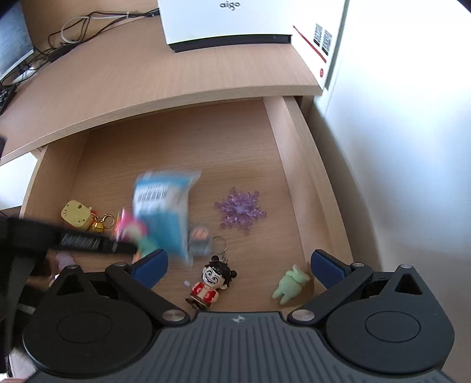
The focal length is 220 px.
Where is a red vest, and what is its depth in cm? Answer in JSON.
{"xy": [208, 296], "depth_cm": 22.6}
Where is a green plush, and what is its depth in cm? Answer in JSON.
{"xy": [290, 284], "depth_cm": 23.2}
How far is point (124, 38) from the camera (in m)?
0.371
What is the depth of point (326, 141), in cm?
25.5
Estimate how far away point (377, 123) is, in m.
0.148
